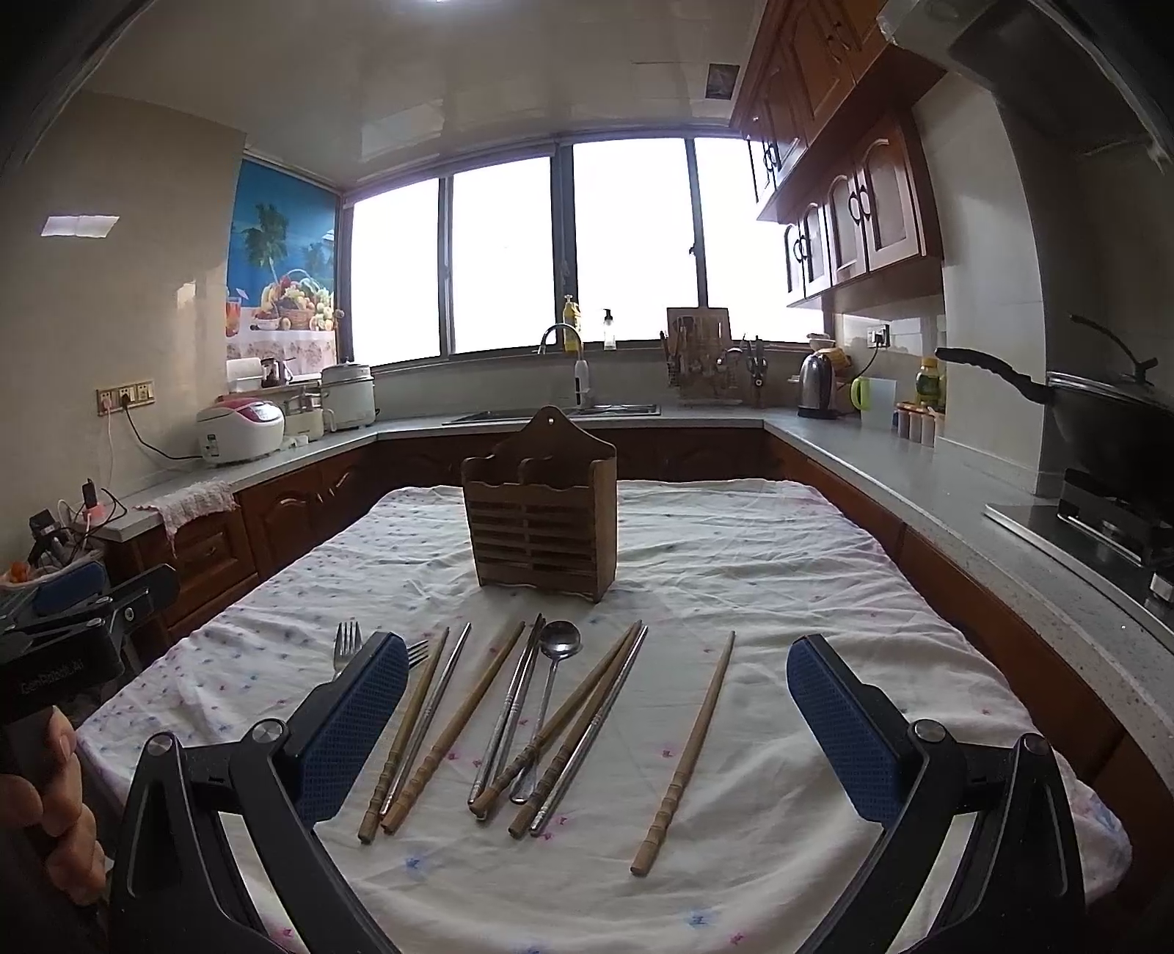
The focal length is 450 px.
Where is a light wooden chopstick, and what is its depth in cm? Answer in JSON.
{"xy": [646, 856], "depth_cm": 17.1}
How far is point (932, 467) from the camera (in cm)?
69.2
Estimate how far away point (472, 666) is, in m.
0.337
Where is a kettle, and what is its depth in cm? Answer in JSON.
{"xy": [817, 376], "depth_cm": 136.6}
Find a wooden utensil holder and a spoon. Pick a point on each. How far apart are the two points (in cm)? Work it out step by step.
Wooden utensil holder: pixel (540, 501), depth ~ 42.6 cm
Spoon: pixel (560, 641), depth ~ 35.6 cm
Gap in the image plane ~ 11.6 cm
Depth gap = 42.6 - 35.6 = 7.0 cm
Straight-line distance = sqrt(gap in the image plane**2 + depth gap**2) = sqrt(11.6**2 + 7.0**2) = 13.5 cm
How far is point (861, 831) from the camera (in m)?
0.155
